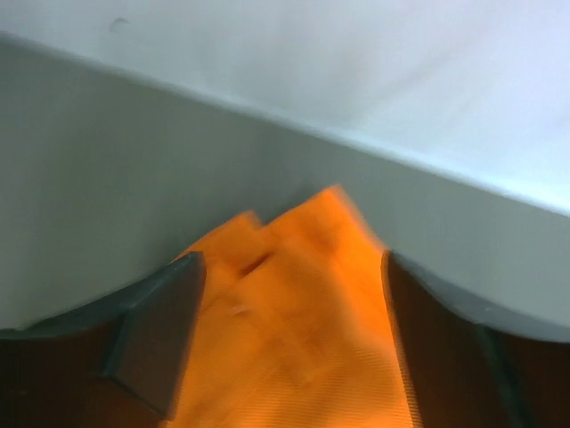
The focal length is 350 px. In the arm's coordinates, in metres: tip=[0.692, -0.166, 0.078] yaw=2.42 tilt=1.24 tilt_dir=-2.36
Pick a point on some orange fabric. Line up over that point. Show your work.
Orange fabric: pixel (294, 349)
Where the gripper would land: (281, 271)
Gap right in the picture ≈ 0.007 m
Gap up in the picture ≈ -0.037 m
Picture right, in the arm's axes = (cos(yaw), sin(yaw)) = (cos(2.42), sin(2.42)) = (-0.751, 0.661)
Picture up, in the arm's axes = (-sin(yaw), cos(yaw)) = (-0.661, -0.751)
Move = gap right · picture right + gap up · picture up = 0.007 · (-0.751, 0.661) + (-0.037) · (-0.661, -0.751) = (0.019, 0.032) m
Goal = tip + move = (0.692, -0.166) + (0.019, 0.032) = (0.711, -0.134) m
Length of the move = √(0.019² + 0.032²) = 0.037 m
Lined up already (within 0.02 m)? 0.037 ≥ 0.02, so no
